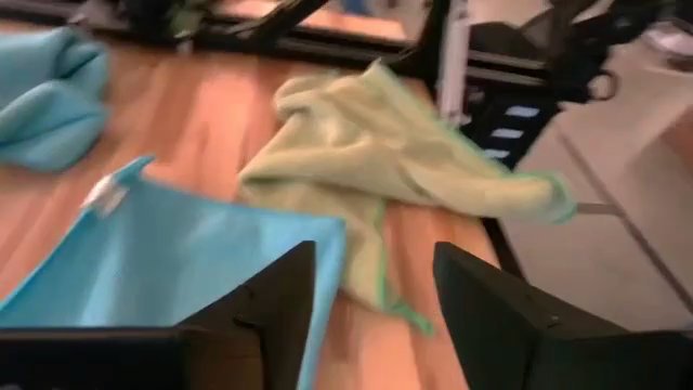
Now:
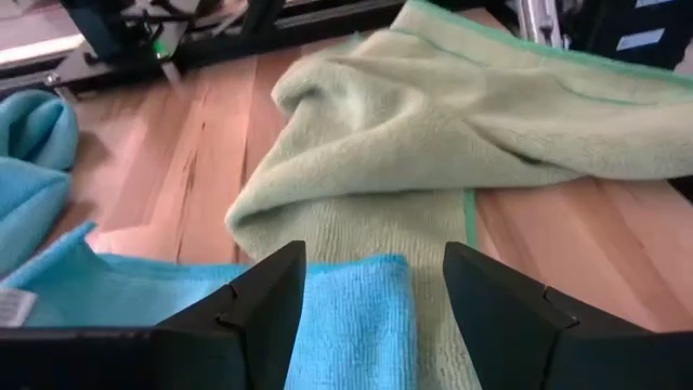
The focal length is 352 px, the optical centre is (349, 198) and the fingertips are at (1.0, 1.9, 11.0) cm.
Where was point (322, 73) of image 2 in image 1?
[313, 100]
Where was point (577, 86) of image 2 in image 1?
[456, 156]
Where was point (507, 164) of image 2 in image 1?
[407, 189]
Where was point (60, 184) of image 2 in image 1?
[101, 116]
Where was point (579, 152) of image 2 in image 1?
[446, 193]
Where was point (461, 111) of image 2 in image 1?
[391, 151]
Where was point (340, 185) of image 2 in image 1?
[313, 176]
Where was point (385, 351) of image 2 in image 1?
[326, 265]
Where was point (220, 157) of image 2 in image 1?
[227, 130]
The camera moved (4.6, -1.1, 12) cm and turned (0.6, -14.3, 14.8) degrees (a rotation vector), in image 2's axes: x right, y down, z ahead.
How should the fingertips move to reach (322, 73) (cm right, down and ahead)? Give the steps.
Same point in image 1: (313, 100)
Lens distortion: small
With the camera's turn undone = (313, 100) rotated by (-0.6, 14.3, -14.8) degrees = (377, 105)
Shift in x = 377 - 322 = 55 px
Pixels from centre = 377 - 349 = 28 px
Depth = (focal length * move right - pixels from centre * move ahead) / shift = (352 * 4.6 - 28 * 12) / 55 = (1619.2 - 336) / 55 = 1283.2 / 55 = 23.3 cm
Right of the camera = (x - centre x) * depth / focal length = (322 - 349) * 23.3 / 352 = -1.8 cm
Down from the camera = (y - centre y) * depth / focal length = (73 - 198) * 23.3 / 352 = -8.3 cm
From the fingertips = (right, down, depth) - fingertips = (-1.8, -8.3, 23.3) - (1.0, 1.9, 11.0) = (-2.8, -10.2, 12.3) cm
If I closed now, would that point be between the fingertips? no
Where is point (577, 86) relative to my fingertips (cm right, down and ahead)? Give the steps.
Same point in image 1: (456, 156)
Lens distortion: small, but there's too little parallax to triangulate reliably
Estimated depth ≈ 21.1 cm
Right of the camera ≈ 13.9 cm
Down from the camera ≈ -6.8 cm
From the fingertips = (right, down, depth) - fingertips = (13.9, -6.8, 21.1) - (1.0, 1.9, 11.0) = (12.9, -8.7, 10.1) cm
If I closed now, would that point be between the fingertips? no
